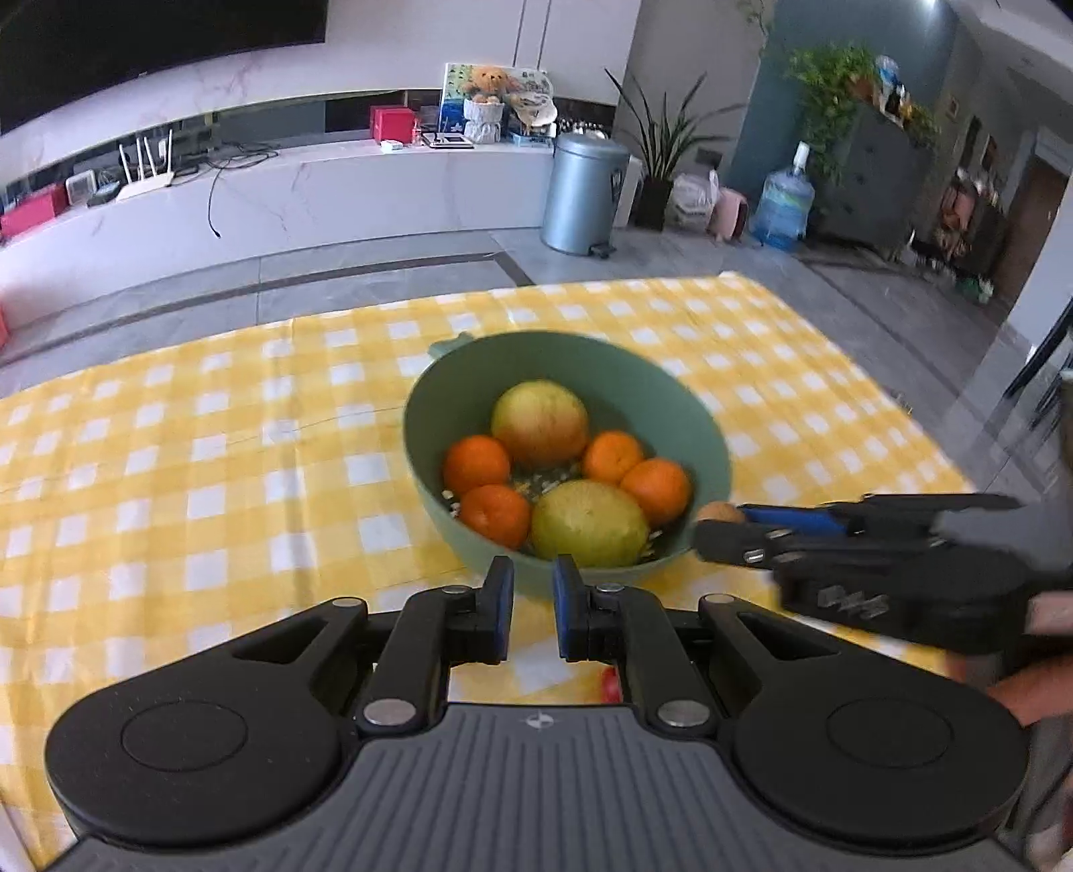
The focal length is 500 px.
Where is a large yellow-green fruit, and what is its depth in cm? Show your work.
Position in the image: (590, 522)
Edge pixels: (533, 513), (648, 535)
Size in the image = sqrt((648 - 533)^2 + (535 - 513)^2) = 117 px
Real size ≈ 6.8 cm
Depth = focal length * real size / size in the image = 500 * 6.8 / 117 = 29.1 cm
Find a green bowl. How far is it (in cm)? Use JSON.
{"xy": [624, 392], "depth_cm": 36.9}
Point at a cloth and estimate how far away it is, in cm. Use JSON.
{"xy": [188, 495], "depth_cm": 29.9}
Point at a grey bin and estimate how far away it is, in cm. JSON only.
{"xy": [590, 168], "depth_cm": 142.5}
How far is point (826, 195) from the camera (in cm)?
216.1
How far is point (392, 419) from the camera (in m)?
0.38
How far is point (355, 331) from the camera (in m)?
0.46
